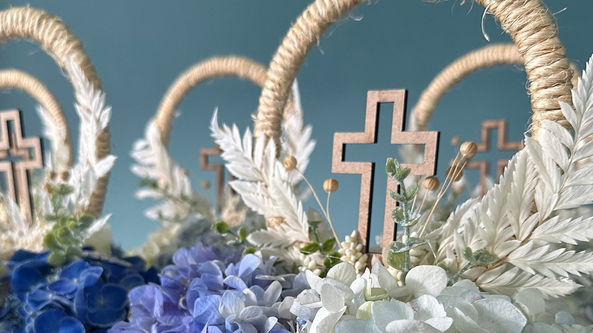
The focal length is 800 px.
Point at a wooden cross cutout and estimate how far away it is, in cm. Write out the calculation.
Position in the image: (369, 166)
Edges: (368, 252), (397, 88)
Size in the image = √((397 − 368)² + (252 − 88)²) = 167 px
Physical size ≈ 8.3 cm
Distance from the camera = focal length × physical size / size in the image = 800 × 8.3 / 167 = 39.8 cm
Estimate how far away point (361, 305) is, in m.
0.33
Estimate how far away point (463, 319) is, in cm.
30.5
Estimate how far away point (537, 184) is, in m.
0.35
